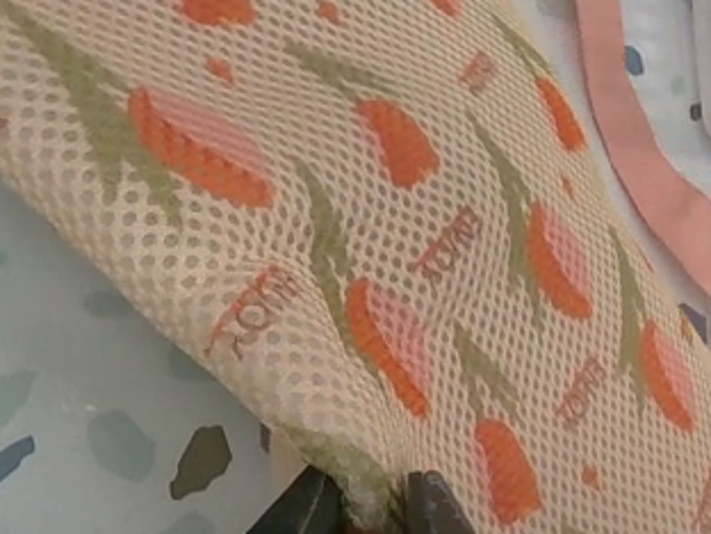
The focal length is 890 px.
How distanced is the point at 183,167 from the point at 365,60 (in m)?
0.061

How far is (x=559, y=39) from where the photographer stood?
288mm

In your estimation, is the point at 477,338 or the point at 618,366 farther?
the point at 618,366

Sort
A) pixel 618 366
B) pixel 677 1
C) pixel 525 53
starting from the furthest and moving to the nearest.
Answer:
pixel 677 1, pixel 525 53, pixel 618 366

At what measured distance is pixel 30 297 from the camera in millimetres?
221

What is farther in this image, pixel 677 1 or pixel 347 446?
pixel 677 1

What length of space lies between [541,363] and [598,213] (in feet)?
0.188

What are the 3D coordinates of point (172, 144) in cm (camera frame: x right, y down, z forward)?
(-3.1, -2.0, 15.4)

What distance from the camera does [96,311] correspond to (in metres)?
0.225

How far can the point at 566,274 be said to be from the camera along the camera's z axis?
220 mm

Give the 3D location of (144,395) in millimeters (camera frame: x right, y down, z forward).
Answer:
(-52, 32, 223)

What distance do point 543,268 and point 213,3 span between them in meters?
0.096

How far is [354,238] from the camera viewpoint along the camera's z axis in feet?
0.566

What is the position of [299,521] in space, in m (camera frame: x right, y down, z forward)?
(-0.007, 0.033, 0.113)

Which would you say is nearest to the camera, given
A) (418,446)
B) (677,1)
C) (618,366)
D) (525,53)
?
(418,446)

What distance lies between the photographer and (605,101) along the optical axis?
286 mm

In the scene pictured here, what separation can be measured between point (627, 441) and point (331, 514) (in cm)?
11.6

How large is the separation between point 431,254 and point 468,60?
62 millimetres

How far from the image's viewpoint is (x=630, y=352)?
0.227 m

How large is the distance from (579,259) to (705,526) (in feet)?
0.251

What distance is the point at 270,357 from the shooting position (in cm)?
14.1

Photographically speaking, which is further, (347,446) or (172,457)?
(172,457)

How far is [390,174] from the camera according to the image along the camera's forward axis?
0.186 meters
